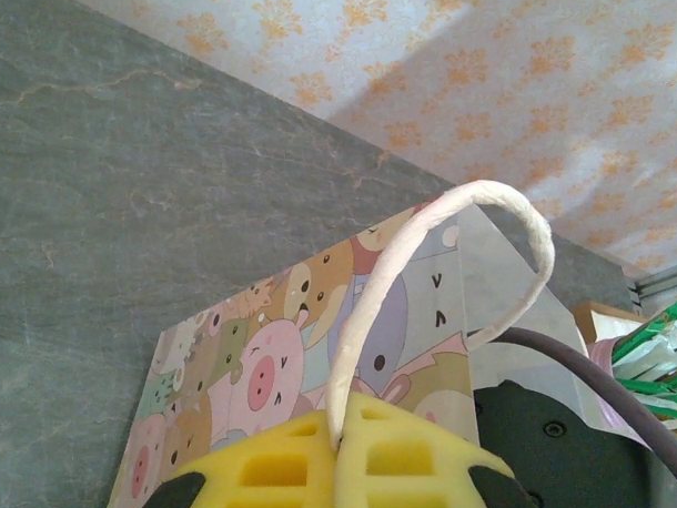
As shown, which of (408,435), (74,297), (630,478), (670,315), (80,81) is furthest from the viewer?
(80,81)

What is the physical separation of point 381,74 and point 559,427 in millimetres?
483

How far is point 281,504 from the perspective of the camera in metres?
0.057

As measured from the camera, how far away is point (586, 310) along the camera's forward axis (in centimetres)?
62.2

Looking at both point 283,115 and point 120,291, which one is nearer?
point 120,291

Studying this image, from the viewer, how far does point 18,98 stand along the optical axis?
0.400m

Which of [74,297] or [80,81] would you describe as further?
[80,81]

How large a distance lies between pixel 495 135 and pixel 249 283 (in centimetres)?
39.8

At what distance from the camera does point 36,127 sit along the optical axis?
1.300ft

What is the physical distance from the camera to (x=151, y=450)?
0.281m

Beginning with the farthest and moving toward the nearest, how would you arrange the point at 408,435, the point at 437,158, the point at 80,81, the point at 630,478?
1. the point at 437,158
2. the point at 80,81
3. the point at 630,478
4. the point at 408,435

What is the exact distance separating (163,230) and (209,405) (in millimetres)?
222

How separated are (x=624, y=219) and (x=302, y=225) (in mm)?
568

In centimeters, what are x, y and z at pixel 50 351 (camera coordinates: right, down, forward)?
(-22.1, 7.4, 32.8)

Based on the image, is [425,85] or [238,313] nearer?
[238,313]

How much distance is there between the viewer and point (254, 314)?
0.243 metres

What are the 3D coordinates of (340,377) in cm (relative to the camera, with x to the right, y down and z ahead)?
(0.0, 2.1, 7.6)

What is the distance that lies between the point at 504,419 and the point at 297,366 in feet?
0.273

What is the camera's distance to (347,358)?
0.075m

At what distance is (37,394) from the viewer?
31.2 cm

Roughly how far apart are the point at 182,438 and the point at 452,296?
0.670 feet

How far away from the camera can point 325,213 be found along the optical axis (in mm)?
526

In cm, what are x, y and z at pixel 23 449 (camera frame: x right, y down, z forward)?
(-21.8, 13.6, 29.6)
